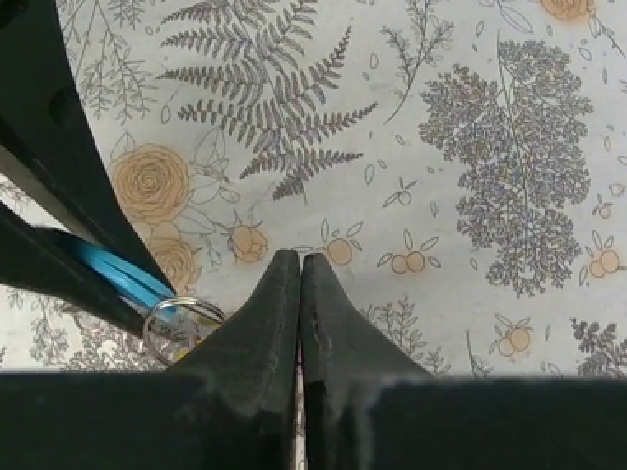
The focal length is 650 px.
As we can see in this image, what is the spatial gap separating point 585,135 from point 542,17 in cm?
6.7

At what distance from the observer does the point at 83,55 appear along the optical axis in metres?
0.318

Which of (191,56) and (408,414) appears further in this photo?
(191,56)

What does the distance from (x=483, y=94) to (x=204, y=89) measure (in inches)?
5.53

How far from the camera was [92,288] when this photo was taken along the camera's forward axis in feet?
0.520

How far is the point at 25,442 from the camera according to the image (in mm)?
33

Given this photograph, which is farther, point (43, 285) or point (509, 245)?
point (509, 245)

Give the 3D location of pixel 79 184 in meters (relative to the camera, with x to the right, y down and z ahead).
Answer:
(-0.053, -0.011, 0.144)

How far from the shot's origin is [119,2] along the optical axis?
0.322m

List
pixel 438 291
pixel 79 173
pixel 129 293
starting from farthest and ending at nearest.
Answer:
1. pixel 438 291
2. pixel 129 293
3. pixel 79 173

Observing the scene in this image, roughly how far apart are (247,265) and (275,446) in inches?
10.23

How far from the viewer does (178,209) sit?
309 millimetres

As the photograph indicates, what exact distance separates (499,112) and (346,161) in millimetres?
82

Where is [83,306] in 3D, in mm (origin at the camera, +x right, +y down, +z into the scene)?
(-57, 18, 160)

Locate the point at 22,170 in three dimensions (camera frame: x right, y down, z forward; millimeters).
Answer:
(-63, -14, 138)

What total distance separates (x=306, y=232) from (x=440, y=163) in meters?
0.074

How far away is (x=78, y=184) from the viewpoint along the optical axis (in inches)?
5.64

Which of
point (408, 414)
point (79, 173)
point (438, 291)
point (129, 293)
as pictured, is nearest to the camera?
point (408, 414)

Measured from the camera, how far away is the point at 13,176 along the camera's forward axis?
15.3 centimetres

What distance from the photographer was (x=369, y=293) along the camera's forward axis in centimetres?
30.8

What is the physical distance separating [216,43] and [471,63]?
0.131 m

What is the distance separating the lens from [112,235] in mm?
158

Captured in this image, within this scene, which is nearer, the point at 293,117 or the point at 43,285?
the point at 43,285
